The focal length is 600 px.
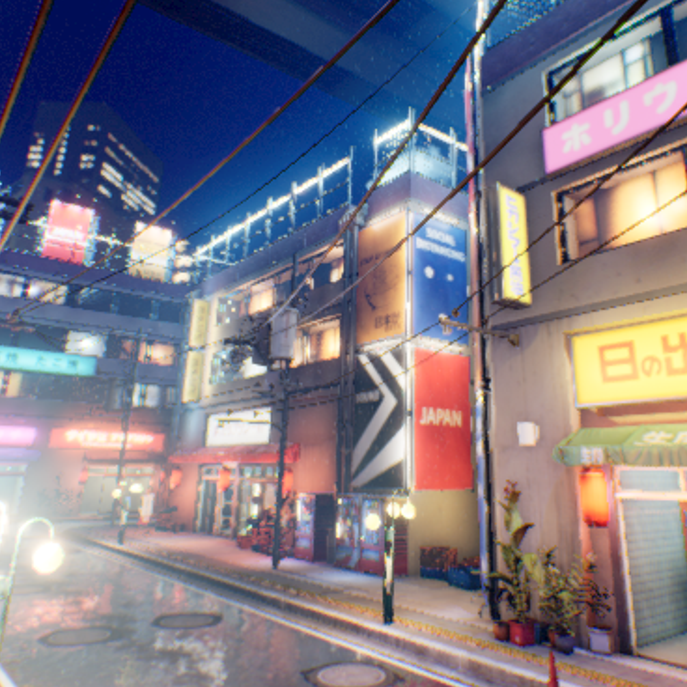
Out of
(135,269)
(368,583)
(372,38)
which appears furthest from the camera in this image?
(135,269)

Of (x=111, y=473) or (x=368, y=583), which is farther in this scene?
(x=111, y=473)

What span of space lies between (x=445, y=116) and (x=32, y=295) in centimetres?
2895

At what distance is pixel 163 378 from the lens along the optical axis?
43.8 m

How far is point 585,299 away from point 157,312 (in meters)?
37.7

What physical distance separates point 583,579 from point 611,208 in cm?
693

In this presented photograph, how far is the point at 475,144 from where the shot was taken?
1452cm

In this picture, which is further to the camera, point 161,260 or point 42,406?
point 161,260

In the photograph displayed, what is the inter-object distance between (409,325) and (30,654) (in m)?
12.2

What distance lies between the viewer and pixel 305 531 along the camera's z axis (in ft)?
69.1

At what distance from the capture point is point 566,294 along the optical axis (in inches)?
449

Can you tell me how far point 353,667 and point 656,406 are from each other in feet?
21.8

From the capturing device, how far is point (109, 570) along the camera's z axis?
19.9 meters

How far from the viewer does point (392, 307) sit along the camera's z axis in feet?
64.7

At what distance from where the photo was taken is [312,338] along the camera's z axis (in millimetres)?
25813

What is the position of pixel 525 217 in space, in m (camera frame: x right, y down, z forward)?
(3.98, -2.79, 12.46)

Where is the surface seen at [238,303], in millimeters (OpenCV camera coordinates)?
(-5513, -2378, 32433)

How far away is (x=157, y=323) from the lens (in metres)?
44.0

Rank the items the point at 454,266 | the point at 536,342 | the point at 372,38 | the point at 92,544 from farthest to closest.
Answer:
the point at 372,38 > the point at 92,544 > the point at 454,266 > the point at 536,342

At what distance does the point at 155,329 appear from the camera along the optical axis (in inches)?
1727

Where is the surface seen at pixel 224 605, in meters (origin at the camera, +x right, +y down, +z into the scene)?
(-2.63, 5.87, 14.87)

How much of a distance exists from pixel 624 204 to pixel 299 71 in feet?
95.4

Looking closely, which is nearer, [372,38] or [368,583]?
[368,583]
